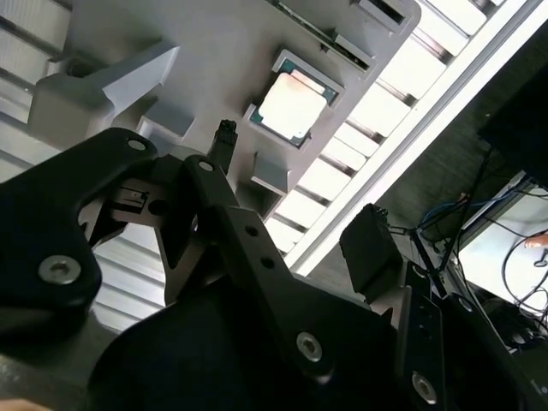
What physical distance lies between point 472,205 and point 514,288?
551 mm

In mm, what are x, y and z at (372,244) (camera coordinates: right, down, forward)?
(40, 16, 134)

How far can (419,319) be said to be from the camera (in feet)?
0.282

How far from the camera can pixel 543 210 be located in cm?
117.0

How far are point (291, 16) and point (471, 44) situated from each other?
0.143 metres

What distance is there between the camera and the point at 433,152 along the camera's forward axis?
47.98 inches

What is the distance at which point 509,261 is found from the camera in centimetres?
130.7

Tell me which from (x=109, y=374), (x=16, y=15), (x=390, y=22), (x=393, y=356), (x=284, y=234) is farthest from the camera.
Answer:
(x=284, y=234)

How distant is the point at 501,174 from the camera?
1232mm

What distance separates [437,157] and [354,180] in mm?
1055

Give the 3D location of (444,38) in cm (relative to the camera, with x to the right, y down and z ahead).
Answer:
(13.0, -12.5, 25.4)

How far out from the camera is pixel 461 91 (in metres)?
0.274

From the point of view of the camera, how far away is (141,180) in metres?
0.096

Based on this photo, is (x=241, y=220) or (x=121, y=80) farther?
(x=121, y=80)

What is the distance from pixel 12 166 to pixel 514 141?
121.5cm

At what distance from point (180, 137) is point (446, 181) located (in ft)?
4.138

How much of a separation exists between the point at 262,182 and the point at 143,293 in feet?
0.804

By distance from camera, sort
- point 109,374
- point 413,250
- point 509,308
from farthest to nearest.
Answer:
point 509,308 > point 413,250 > point 109,374

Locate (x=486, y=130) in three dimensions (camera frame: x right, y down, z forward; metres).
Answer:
(0.719, -0.246, 1.130)

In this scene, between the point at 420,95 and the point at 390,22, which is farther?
the point at 420,95

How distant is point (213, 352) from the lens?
0.062 meters

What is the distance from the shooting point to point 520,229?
1.217 m

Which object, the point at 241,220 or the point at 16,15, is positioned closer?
the point at 241,220
